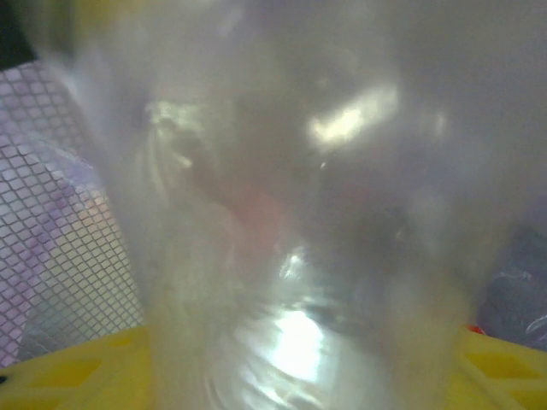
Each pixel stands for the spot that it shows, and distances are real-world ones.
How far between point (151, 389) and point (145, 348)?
1.1 centimetres

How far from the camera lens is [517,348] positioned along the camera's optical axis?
71 millimetres

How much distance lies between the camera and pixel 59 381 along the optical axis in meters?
0.070

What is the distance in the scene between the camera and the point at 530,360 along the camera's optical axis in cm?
6.7

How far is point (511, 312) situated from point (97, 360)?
277 millimetres

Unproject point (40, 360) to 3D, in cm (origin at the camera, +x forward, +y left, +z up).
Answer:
(7.1, 5.0, -3.3)

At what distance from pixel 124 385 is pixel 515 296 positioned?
0.275 meters

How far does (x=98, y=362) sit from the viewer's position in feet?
0.234

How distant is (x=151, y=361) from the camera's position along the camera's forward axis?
83mm

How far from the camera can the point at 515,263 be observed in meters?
0.248

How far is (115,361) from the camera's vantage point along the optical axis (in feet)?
0.231

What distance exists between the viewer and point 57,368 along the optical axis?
0.232 feet

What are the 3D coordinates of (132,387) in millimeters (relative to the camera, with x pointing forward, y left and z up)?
(72, 32, -40)

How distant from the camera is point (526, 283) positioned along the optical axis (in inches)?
9.55

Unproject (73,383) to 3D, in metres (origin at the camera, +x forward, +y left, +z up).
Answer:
(0.072, 0.044, -0.039)
